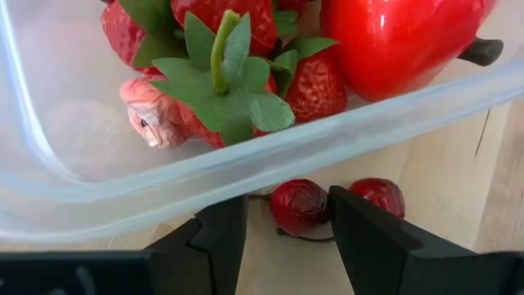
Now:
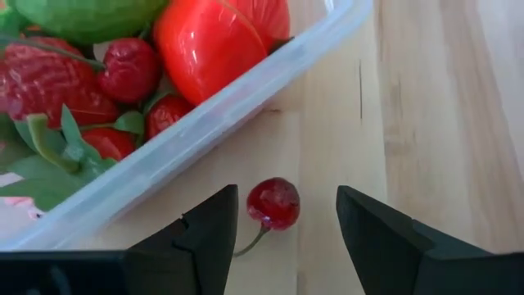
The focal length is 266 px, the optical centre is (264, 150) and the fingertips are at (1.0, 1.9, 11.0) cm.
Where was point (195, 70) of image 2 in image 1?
[378, 37]
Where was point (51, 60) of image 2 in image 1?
out of view
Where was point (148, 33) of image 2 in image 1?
out of view
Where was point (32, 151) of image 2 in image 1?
[185, 52]
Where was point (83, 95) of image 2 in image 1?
[256, 11]
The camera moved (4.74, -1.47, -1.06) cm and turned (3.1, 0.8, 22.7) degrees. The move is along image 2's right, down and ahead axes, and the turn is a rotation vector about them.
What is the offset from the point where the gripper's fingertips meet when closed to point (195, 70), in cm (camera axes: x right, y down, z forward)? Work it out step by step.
Match in image 1: (378, 37)
Lens distortion: small
With the camera's turn undone = (378, 37) rotated by (-3.1, -0.8, -22.7) degrees = (323, 21)
Disparity in x = 323 - 195 = 128 px
Pixels from centre = 323 - 264 = 59 px
Depth = (focal length * move right - pixels from centre * move ahead) / disparity = (266 * 4.74 - 59 * (-1.06)) / 128 = (1260.84 - (-62.54)) / 128 = 1323.38 / 128 = 10.3 cm
Right of the camera = (x - centre x) * depth / focal length = (195 - 264) * 10.3 / 266 = -2.7 cm
Down from the camera = (y - centre y) * depth / focal length = (70 - 150) * 10.3 / 266 = -3.1 cm
Offset = (right, down, depth) - fingertips = (-2.7, -3.1, 10.3) - (1.0, 1.9, 11.0) = (-3.7, -5.0, -0.7) cm
Between the fingers? no
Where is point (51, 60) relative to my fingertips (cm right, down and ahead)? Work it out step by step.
Match in image 1: out of view, so can't triangulate
Estimated depth: about 9.0 cm
Right of the camera = (x - centre x) * depth / focal length = (51 - 264) * 9.0 / 266 = -7.2 cm
Down from the camera = (y - centre y) * depth / focal length = (60 - 150) * 9.0 / 266 = -3.0 cm
Offset = (right, down, depth) - fingertips = (-7.2, -3.0, 9.0) - (1.0, 1.9, 11.0) = (-8.2, -4.9, -2.0) cm
Between the fingers? no
